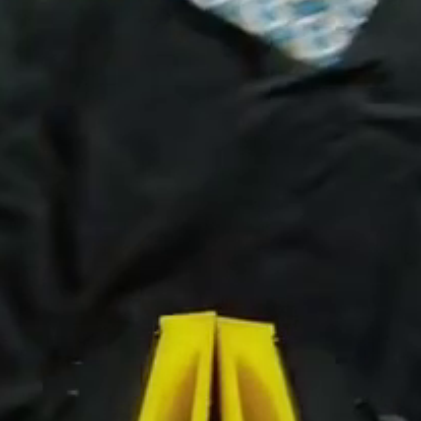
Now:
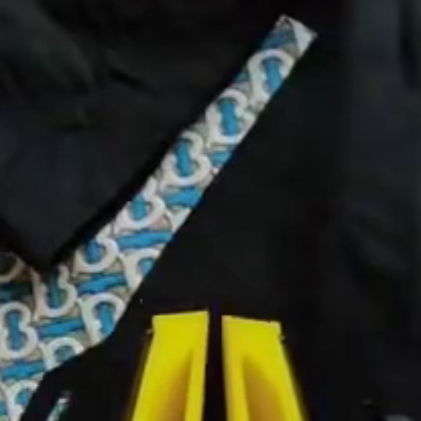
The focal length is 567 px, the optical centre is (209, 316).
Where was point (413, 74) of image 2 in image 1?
out of view
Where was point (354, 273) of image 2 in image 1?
out of view
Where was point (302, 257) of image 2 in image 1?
out of view
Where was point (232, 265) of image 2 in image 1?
out of view
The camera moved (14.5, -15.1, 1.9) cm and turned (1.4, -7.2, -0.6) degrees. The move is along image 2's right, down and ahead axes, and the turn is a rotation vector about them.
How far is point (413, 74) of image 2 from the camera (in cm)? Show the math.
Same point in image 1: out of view, so can't triangulate
Depth by eye ~ 18.7 cm
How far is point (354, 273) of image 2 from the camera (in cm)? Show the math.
Same point in image 1: out of view, so can't triangulate
Depth by eye ~ 18.4 cm
